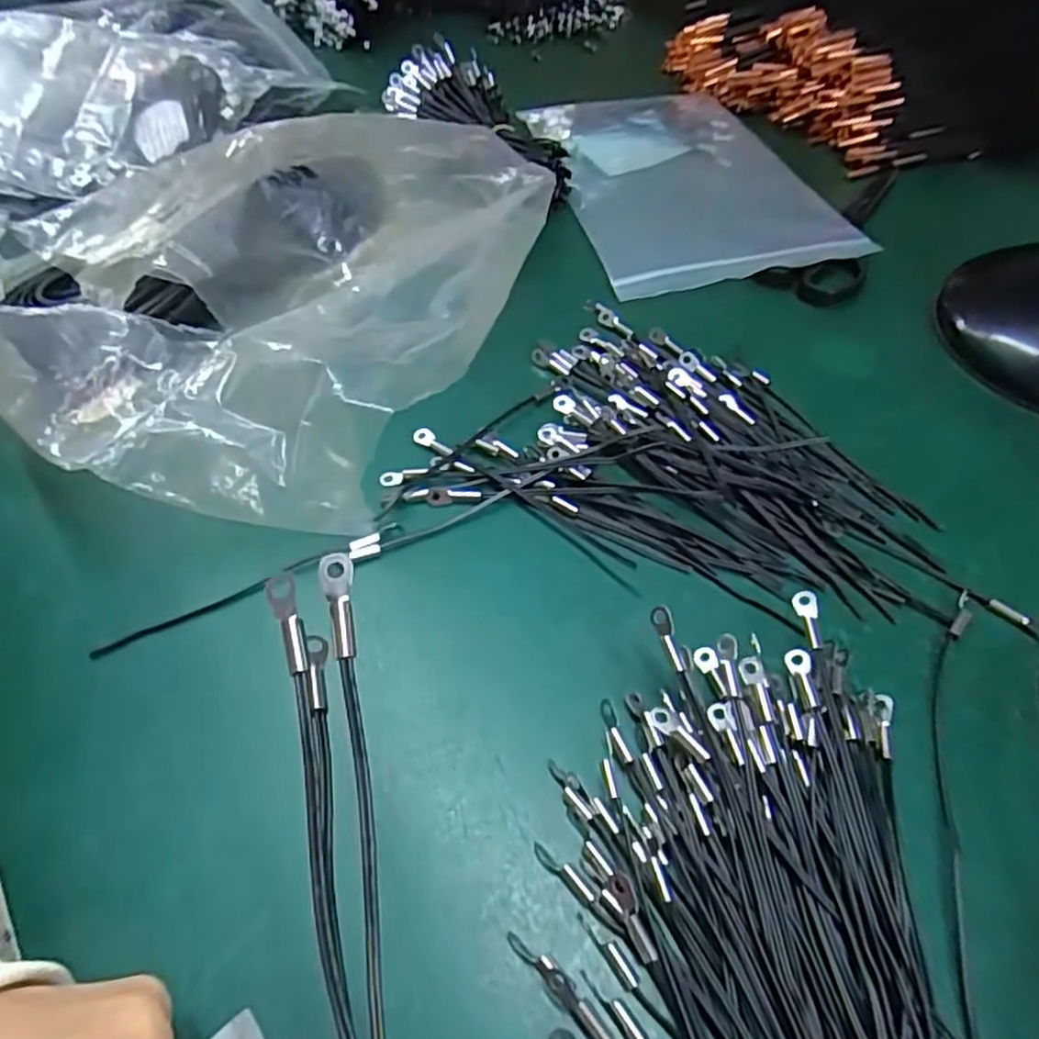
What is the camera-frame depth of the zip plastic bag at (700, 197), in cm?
45.7
